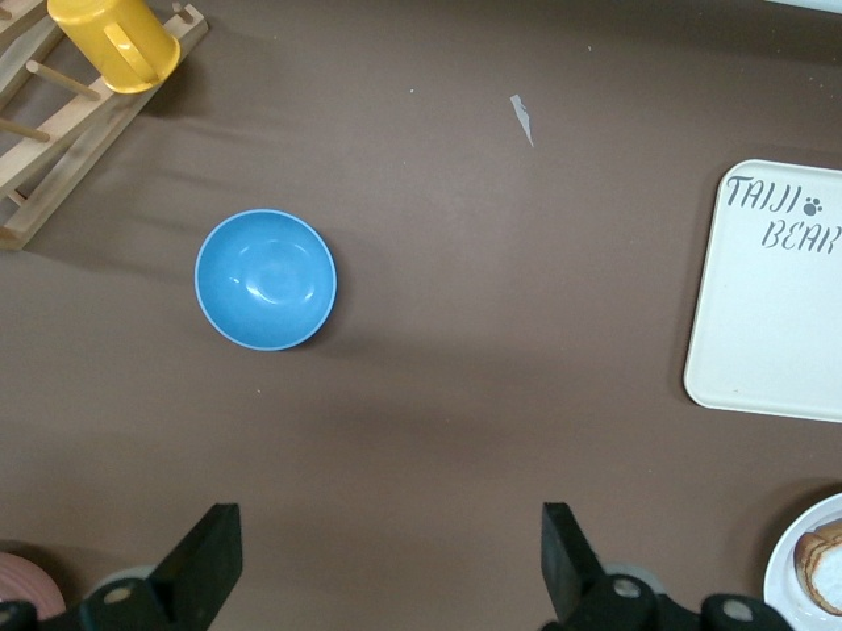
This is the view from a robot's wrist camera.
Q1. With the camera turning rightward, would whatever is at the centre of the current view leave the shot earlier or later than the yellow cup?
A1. later

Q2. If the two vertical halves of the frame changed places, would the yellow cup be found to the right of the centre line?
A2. yes

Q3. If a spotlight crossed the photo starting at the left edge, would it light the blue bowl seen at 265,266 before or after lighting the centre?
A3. before

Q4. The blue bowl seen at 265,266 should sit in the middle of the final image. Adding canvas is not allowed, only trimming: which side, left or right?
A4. right

